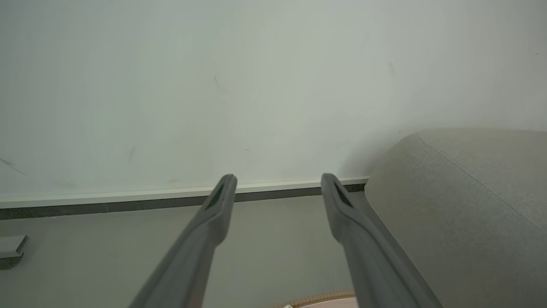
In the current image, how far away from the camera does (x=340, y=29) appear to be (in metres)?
0.44

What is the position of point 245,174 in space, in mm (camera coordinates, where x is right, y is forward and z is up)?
(-85, 617, -32)

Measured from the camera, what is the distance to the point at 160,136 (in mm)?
485

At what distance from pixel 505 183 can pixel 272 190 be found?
1.728 feet

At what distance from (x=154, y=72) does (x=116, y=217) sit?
0.41 meters

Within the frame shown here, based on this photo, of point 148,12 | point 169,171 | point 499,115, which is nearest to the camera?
point 148,12

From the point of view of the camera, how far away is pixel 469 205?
36.1 centimetres

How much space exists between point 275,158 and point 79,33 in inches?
19.17

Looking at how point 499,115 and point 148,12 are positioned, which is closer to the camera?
point 148,12

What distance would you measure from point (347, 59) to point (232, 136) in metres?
0.33

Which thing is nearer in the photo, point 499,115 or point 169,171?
point 169,171

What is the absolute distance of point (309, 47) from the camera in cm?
44.7

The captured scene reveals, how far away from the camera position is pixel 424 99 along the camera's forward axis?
1.999 feet

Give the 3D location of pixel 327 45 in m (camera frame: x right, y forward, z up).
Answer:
(0.116, 0.453, 0.261)

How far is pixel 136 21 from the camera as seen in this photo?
0.35 metres

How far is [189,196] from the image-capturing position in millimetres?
596

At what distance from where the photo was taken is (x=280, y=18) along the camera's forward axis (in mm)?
402

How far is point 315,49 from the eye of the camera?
1.487 ft

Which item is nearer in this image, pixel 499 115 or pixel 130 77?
pixel 130 77

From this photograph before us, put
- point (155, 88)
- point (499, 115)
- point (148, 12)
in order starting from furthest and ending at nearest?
point (499, 115) → point (155, 88) → point (148, 12)

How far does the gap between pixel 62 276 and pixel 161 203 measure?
0.841ft

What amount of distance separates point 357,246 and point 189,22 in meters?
0.45

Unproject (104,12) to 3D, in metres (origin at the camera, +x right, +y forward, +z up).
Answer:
(-0.287, 0.330, 0.257)
